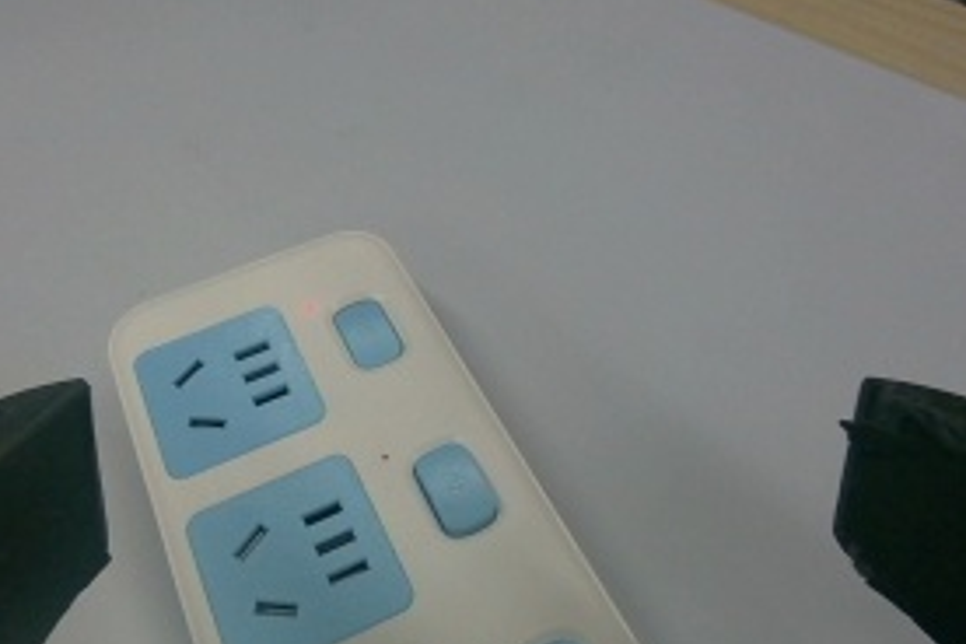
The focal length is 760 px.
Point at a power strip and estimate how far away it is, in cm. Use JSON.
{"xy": [362, 516], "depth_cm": 14.4}
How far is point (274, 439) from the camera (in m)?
0.154
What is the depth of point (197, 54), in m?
0.279
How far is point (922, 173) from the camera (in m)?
0.229
